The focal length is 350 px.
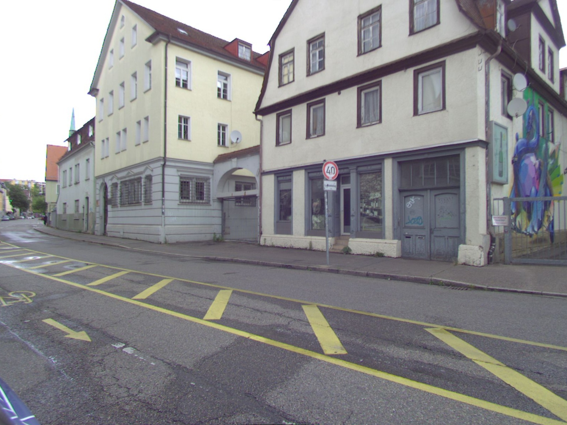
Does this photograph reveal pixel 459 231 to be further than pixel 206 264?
Yes

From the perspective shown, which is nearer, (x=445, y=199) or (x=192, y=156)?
(x=445, y=199)

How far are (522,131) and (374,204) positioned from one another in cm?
1174

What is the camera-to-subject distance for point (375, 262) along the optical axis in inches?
409

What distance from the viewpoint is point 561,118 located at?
37.0 m

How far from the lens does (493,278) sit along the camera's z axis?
8.23 m

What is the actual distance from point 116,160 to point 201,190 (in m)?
4.63

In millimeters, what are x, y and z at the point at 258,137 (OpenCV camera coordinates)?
(-1148, -3293, 15898)

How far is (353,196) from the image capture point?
41.7ft

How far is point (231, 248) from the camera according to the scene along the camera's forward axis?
1398cm

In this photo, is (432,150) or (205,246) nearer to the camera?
(432,150)

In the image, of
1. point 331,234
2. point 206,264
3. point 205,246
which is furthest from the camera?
point 205,246

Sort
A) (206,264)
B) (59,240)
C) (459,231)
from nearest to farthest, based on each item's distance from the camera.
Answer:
(206,264), (459,231), (59,240)

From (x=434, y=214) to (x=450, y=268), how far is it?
2.03m

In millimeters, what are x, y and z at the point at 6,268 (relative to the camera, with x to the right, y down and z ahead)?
(-6857, 1341, 8678)

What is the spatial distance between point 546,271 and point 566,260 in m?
1.90

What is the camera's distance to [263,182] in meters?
15.7

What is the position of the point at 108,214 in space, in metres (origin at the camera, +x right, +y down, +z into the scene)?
(-9.40, 0.09, 18.92)

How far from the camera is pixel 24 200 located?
3194cm

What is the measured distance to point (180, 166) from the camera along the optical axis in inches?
800

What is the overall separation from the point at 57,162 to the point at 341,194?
70.5 feet

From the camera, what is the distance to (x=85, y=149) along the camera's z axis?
21.1 m

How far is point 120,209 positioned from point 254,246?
27.9 feet
